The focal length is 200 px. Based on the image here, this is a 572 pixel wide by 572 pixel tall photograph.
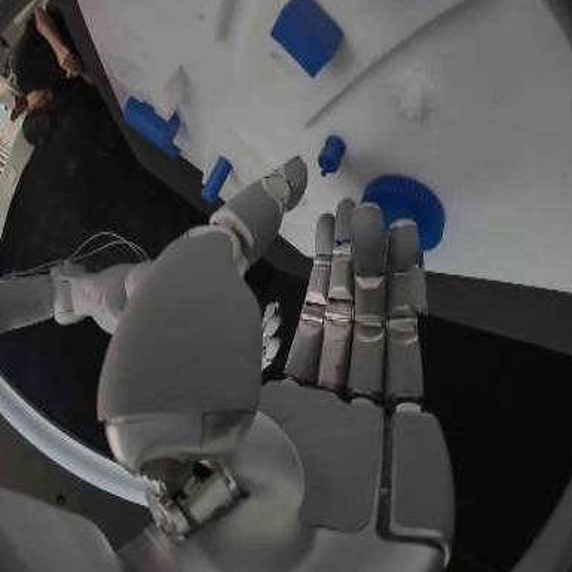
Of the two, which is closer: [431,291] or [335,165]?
[335,165]

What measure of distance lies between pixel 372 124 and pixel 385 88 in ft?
0.07

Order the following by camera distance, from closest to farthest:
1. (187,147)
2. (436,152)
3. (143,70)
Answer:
1. (436,152)
2. (143,70)
3. (187,147)

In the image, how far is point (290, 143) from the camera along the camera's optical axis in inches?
5.10

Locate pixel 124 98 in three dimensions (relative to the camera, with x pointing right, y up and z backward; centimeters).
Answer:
(-21.2, 19.4, -16.3)

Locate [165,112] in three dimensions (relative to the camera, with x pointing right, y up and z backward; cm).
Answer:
(-10.3, 11.8, -12.7)

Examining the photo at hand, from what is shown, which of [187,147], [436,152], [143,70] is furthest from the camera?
[187,147]

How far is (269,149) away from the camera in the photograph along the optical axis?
0.15 m

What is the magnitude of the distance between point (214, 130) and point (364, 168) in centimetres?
12.9

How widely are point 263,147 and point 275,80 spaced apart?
0.219ft

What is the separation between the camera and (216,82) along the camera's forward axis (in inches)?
4.15

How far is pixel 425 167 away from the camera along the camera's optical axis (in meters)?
0.09

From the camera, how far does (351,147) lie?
0.356ft

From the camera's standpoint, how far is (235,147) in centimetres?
15.8

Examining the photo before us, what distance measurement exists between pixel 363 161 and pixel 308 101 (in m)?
0.05

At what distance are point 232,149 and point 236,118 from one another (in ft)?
0.10

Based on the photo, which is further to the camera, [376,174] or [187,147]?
[187,147]

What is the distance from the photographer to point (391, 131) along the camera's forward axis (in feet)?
0.27

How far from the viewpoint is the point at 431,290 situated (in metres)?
0.22

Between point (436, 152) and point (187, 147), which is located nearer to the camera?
point (436, 152)

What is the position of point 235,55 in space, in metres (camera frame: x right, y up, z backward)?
(-0.027, 0.103, -0.081)

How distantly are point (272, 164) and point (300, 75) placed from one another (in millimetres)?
91

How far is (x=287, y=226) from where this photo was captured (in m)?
0.28
